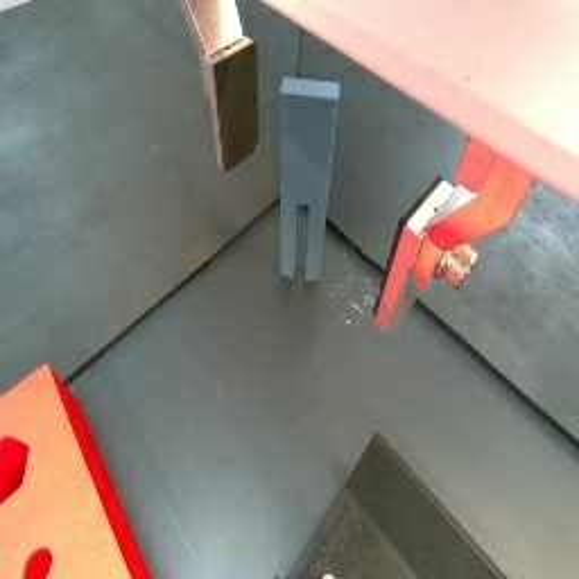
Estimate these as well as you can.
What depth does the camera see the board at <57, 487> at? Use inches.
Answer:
8.6 in, roughly.
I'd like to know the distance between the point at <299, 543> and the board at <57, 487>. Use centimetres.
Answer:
About 16.2 cm apart.
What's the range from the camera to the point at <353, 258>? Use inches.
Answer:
About 14.7 in from the camera.
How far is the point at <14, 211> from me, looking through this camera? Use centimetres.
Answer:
Somewhere near 27.6 cm.
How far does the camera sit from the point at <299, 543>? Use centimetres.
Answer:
The depth is 25.0 cm.
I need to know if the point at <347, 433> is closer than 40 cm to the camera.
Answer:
yep
